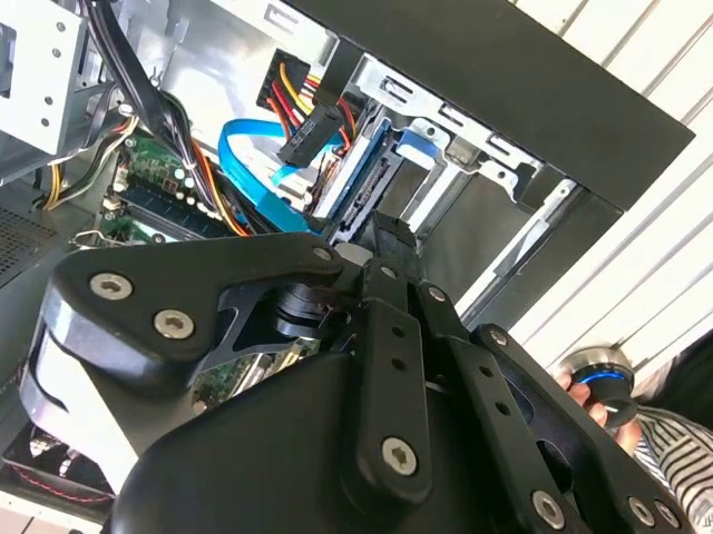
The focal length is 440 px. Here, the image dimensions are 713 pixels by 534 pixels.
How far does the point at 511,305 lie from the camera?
7.94 inches

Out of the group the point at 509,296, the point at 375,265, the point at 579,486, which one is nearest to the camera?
the point at 579,486

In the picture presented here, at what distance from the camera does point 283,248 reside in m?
0.11

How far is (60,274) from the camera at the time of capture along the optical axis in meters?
0.07

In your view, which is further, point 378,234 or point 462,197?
point 462,197

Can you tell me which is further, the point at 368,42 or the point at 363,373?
the point at 368,42

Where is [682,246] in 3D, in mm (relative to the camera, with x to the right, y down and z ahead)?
(277, -15, 369)

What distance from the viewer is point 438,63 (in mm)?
152

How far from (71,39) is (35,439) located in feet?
1.05

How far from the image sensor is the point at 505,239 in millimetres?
203

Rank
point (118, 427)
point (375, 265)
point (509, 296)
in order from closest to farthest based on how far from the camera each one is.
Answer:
point (118, 427), point (375, 265), point (509, 296)

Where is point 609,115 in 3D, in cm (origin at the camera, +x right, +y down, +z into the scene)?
(9.2, -5.3, 15.7)

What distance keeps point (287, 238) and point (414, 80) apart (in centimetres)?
8.0

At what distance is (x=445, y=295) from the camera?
0.447ft

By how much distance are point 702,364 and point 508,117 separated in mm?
687

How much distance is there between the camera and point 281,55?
0.18 meters

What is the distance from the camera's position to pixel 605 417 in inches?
15.83

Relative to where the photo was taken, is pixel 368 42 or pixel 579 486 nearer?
pixel 579 486

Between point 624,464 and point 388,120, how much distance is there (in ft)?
0.49

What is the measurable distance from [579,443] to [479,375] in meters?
0.03

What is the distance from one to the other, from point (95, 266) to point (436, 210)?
311 mm

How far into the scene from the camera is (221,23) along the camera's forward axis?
305mm

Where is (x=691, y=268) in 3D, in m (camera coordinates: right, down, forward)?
(0.292, 0.004, 0.378)
